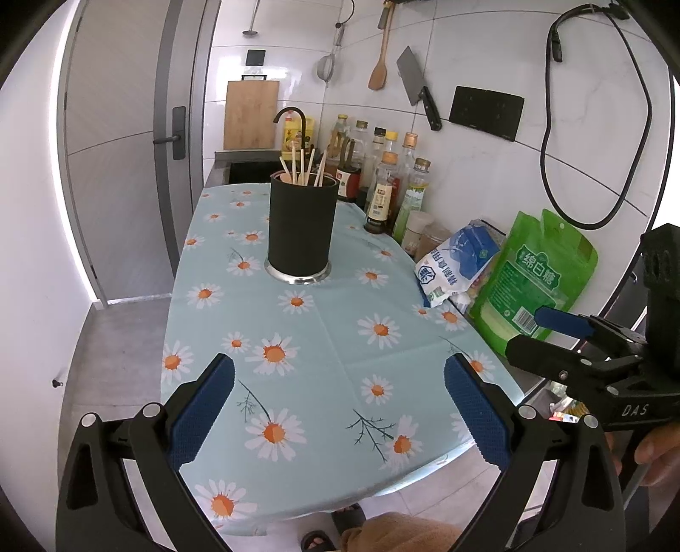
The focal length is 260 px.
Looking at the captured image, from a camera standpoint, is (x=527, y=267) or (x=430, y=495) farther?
(x=430, y=495)

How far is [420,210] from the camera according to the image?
0.57 m

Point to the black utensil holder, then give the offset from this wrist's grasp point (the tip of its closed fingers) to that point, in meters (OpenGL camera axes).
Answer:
[301, 229], offset (-0.060, 0.116, -0.250)

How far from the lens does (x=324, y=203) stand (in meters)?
0.37

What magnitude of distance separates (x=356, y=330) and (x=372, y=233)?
0.33 m

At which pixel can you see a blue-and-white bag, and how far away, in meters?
(457, 263), 0.438 meters

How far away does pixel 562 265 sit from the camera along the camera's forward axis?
272mm

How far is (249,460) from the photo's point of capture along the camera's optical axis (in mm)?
201

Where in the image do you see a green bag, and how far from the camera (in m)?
(536,280), 0.312 m

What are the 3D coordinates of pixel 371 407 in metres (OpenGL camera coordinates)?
(0.034, -0.141, -0.274)

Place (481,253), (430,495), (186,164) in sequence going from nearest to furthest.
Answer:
1. (481,253)
2. (430,495)
3. (186,164)

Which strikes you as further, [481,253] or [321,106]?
[321,106]

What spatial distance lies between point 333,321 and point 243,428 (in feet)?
0.65

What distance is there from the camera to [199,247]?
0.47m

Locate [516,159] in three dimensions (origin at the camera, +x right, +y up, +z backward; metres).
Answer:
(0.297, 0.212, -0.336)

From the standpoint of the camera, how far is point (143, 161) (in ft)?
3.12

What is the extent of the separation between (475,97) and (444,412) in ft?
1.79

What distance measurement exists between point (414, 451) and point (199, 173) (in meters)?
1.42

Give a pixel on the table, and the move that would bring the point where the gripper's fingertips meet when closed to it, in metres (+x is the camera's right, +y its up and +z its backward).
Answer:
[340, 340], offset (-0.001, -0.041, -0.218)

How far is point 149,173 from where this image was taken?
1.00 m

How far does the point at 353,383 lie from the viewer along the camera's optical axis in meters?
0.30
